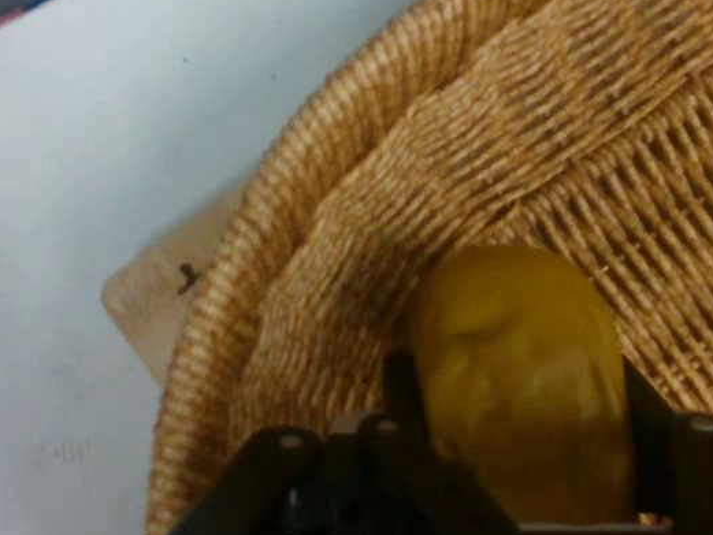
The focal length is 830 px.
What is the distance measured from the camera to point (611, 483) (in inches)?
5.81

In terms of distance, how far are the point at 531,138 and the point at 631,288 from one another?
48mm

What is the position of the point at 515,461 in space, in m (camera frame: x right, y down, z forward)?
(0.029, 0.035, 0.150)

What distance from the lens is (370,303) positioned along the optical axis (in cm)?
21.7

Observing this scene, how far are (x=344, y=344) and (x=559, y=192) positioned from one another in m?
0.072

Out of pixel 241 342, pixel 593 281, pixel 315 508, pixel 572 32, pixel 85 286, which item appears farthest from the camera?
pixel 85 286

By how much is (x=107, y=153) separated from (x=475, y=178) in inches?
4.46

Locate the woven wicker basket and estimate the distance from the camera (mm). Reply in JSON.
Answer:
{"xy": [342, 218], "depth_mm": 196}

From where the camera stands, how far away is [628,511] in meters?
0.147

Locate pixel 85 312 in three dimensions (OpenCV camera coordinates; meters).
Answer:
(-0.081, 0.013, 0.251)

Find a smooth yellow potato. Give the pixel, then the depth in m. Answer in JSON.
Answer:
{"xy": [522, 371], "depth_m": 0.153}

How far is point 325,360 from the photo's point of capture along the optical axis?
0.214 metres

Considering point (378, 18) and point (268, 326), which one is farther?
point (378, 18)

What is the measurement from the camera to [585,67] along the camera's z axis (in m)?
0.213

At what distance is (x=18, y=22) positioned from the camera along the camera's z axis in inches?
10.12

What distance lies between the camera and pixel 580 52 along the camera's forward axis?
0.210m

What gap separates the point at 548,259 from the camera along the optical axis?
17.2 cm

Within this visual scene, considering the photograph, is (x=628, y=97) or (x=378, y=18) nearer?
(x=628, y=97)

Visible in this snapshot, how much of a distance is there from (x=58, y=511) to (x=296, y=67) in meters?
0.149
